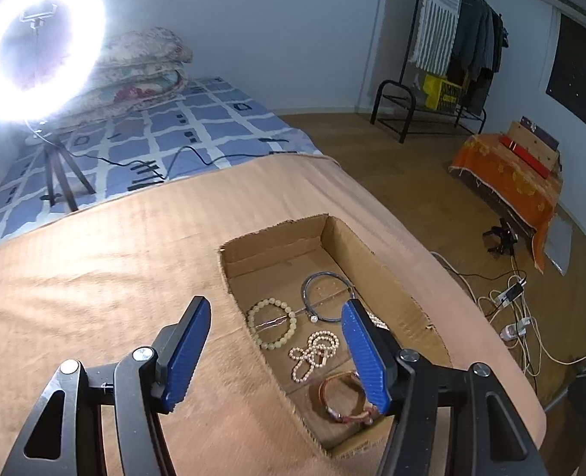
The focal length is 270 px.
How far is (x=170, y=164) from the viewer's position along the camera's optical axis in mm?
540

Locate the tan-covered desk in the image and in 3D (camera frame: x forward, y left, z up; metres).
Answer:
(80, 286), at (0.284, 0.301, -0.071)

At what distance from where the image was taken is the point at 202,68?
1.198 m

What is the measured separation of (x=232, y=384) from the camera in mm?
244

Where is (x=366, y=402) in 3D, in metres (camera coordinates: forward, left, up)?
(0.239, -0.083, -0.177)

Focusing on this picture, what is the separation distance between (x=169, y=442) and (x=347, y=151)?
147.8cm

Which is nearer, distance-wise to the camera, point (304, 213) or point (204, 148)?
point (304, 213)

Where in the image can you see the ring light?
[37, 50]

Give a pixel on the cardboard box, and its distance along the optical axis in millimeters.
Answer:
(273,239), 340 millimeters

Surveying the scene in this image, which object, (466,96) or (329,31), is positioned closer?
(329,31)

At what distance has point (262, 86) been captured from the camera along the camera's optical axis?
1.474m

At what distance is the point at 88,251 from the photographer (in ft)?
1.073

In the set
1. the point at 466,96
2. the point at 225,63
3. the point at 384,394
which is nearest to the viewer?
the point at 384,394

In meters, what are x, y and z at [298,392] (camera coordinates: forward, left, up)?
(0.243, -0.008, -0.161)

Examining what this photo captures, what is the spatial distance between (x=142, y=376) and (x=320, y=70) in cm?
194.2

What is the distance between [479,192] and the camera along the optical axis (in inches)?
52.66

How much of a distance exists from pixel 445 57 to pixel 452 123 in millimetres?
1185

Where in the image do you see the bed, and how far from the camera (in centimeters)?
[196, 127], 70.1 centimeters

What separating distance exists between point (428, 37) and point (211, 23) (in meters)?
1.390

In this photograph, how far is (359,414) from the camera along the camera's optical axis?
0.230 meters

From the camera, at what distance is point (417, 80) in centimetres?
177.8
